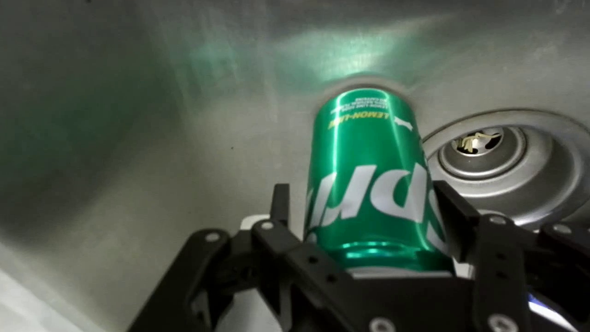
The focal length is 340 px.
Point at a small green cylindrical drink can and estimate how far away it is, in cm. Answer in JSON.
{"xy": [374, 222], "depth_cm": 12.2}
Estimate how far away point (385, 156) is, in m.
0.14
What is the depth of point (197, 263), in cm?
10.1
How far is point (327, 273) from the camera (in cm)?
8.6
